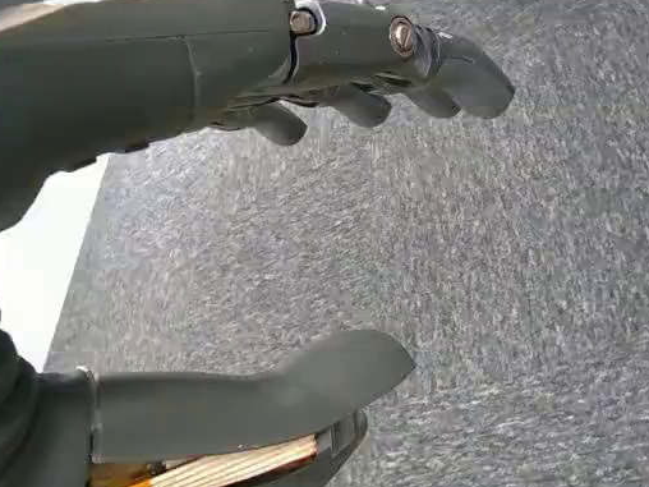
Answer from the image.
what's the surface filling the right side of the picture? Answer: grey carpet
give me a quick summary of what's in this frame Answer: A dark grey robot hand is held open with nothing between its fingers and thumb, over a speckled grey carpet with a white surface at the left edge.
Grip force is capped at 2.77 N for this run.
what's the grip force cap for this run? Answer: 2.77 N
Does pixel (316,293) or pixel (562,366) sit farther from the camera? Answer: pixel (316,293)
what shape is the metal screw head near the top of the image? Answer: round
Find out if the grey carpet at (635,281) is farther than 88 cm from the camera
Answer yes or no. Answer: no
